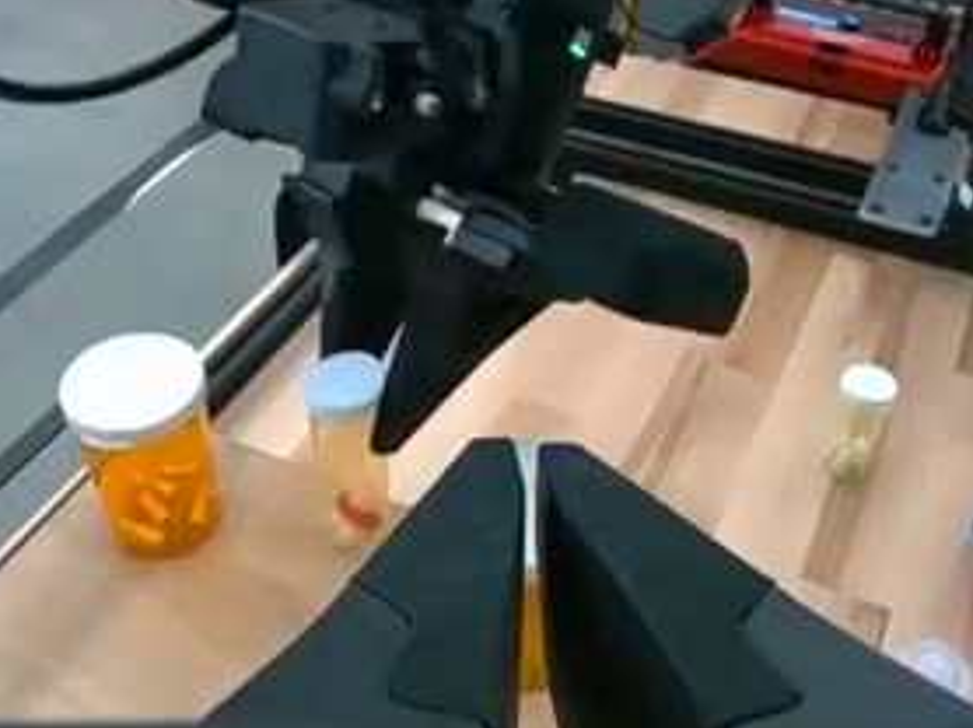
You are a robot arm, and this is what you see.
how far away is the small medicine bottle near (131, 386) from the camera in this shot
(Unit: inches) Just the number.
13.9
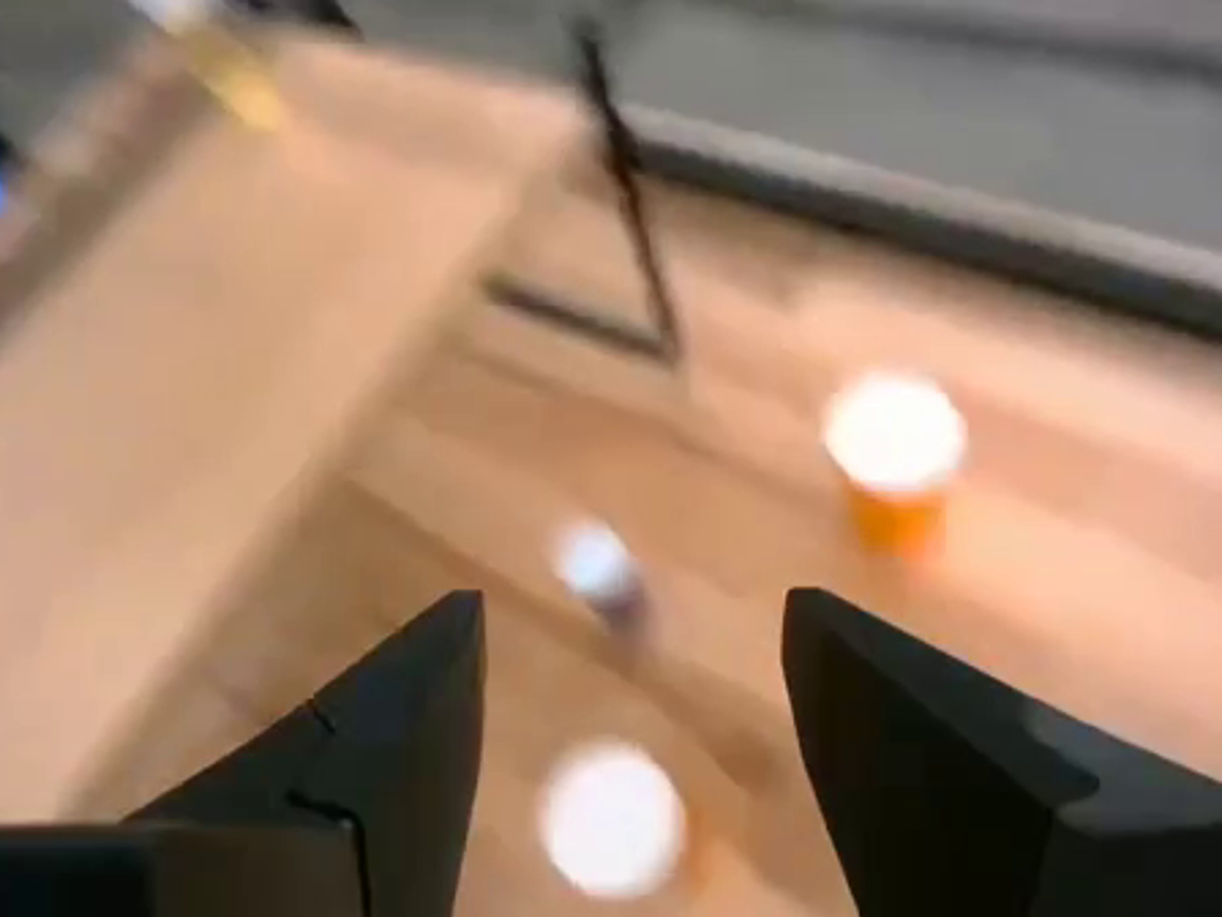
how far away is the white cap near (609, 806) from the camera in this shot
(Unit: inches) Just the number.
10.7
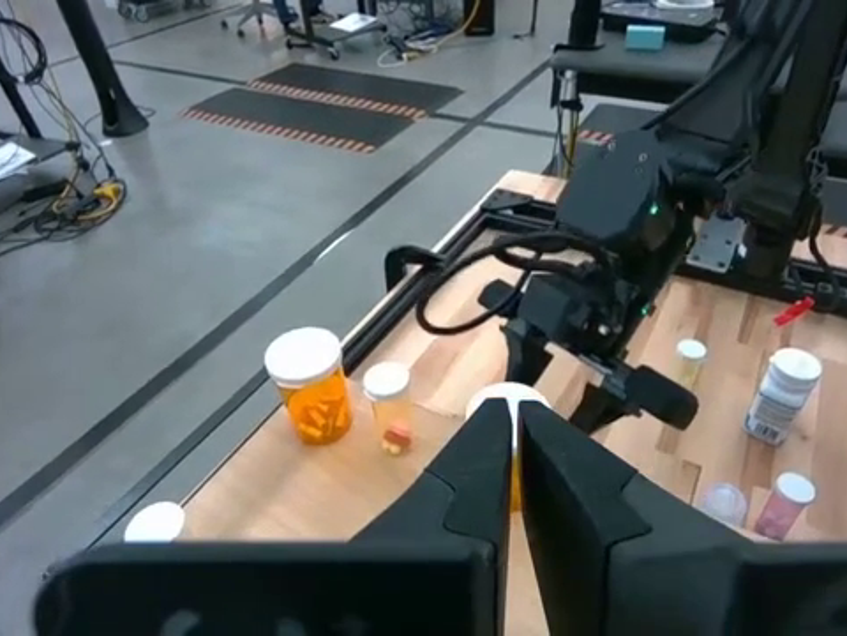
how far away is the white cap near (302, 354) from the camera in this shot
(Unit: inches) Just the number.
13.5
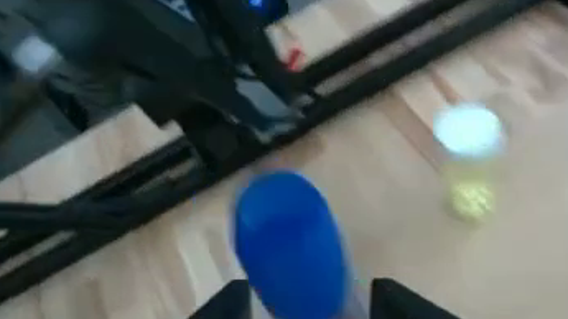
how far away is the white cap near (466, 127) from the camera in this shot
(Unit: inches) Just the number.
9.1
